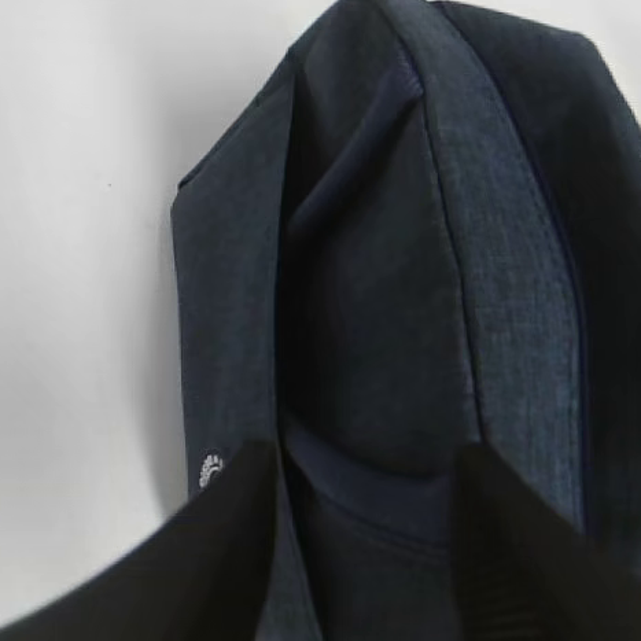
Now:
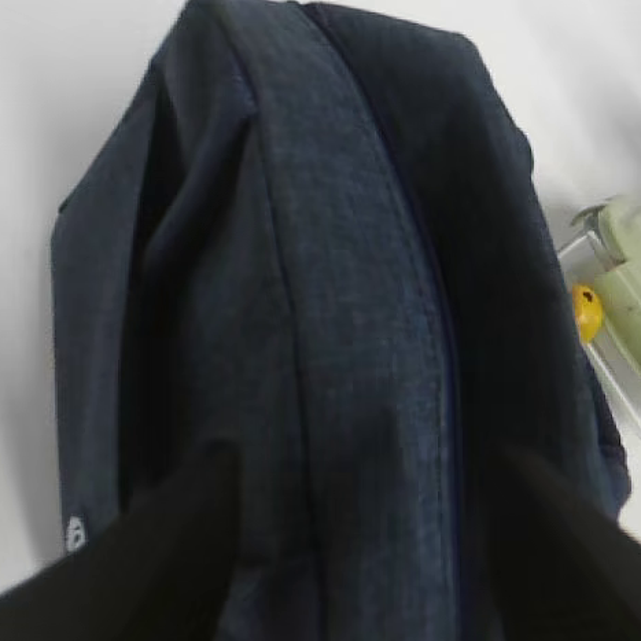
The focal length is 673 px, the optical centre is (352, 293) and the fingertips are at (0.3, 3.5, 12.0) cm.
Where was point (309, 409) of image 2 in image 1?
[477, 350]
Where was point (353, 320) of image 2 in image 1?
[508, 279]
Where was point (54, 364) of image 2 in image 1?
[179, 326]
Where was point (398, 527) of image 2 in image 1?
[542, 461]
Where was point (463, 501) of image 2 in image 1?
[588, 450]
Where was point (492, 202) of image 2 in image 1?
[614, 188]
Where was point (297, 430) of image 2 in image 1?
[467, 366]
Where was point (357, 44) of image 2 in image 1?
[482, 40]
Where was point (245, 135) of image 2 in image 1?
[407, 114]
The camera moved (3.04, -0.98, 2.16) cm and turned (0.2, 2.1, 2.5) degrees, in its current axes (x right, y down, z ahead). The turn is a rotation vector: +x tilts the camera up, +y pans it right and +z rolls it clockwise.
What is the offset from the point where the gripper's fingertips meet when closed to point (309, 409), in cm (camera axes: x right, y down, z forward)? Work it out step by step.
Match in image 1: (477, 350)
Lens distortion: small
Corrected for the turn = (477, 350) rotated by (-0.2, -2.1, -2.5) degrees = (454, 347)
Shift in x = 454 - 309 = 145 px
Pixels from centre = 454 - 352 = 102 px
Depth = (focal length * move right - pixels from centre * move ahead) / shift = (673 * 3.04 - 102 * 2.16) / 145 = (2045.92 - 220.32) / 145 = 1825.6 / 145 = 12.6 cm
Right of the camera = (x - centre x) * depth / focal length = (309 - 352) * 12.6 / 673 = -0.8 cm
Down from the camera = (y - centre y) * depth / focal length = (409 - 293) * 12.6 / 673 = 2.2 cm
From the fingertips = (right, down, depth) - fingertips = (-0.8, 2.2, 12.6) - (0.3, 3.5, 12.0) = (-1.1, -1.3, 0.6) cm
Between the fingers? maybe
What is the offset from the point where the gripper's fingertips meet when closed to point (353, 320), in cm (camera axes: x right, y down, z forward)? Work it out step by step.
Match in image 1: (508, 279)
Lens distortion: small
Corrected for the turn = (508, 279) rotated by (-0.2, -2.1, -2.5) degrees = (482, 275)
Shift in x = 482 - 353 = 129 px
Pixels from centre = 482 - 352 = 130 px
Depth = (focal length * move right - pixels from centre * move ahead) / shift = (673 * 3.04 - 130 * 2.16) / 129 = (2045.92 - 280.8) / 129 = 1765.12 / 129 = 13.7 cm
Right of the camera = (x - centre x) * depth / focal length = (353 - 352) * 13.7 / 673 = 0.0 cm
Down from the camera = (y - centre y) * depth / focal length = (320 - 293) * 13.7 / 673 = 0.5 cm
From the fingertips = (right, down, depth) - fingertips = (0.0, 0.5, 13.7) - (0.3, 3.5, 12.0) = (-0.3, -3.0, 1.7) cm
Between the fingers? no
